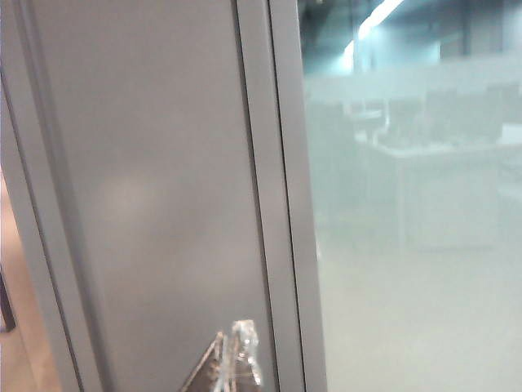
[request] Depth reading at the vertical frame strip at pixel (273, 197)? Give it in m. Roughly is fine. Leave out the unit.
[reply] 0.36
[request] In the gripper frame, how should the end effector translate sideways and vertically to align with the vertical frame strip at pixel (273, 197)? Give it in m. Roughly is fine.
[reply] right by 0.01, then down by 0.11
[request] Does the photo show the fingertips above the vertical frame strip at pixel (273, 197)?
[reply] no
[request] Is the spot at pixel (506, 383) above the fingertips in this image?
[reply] no
